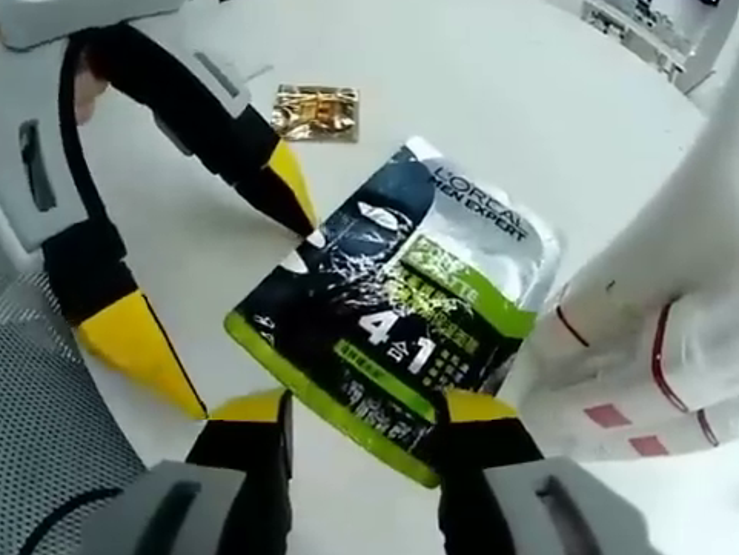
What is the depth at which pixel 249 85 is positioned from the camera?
0.220m

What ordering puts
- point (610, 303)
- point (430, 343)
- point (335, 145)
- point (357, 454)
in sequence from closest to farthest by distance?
point (610, 303), point (357, 454), point (430, 343), point (335, 145)

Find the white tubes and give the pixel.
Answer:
(705,340)

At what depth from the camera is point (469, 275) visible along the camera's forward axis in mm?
154

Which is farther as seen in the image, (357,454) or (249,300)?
(249,300)

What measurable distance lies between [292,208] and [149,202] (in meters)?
0.102

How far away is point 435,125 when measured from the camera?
0.685ft

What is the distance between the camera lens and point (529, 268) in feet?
0.527

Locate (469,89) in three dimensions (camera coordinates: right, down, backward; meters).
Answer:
(0.088, -0.161, -0.238)

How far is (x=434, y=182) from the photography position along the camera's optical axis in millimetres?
181

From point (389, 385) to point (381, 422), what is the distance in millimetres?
16

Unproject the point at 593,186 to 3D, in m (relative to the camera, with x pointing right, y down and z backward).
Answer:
(0.174, -0.066, -0.200)

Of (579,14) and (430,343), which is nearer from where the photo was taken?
(430,343)

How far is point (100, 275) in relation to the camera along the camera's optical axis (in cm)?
6.2

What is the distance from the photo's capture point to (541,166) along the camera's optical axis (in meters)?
0.202

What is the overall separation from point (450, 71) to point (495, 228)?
184 mm

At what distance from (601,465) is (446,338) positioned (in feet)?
0.378

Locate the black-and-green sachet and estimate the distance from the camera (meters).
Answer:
(407, 295), 0.147 meters

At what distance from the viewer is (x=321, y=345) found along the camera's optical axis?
13.5cm
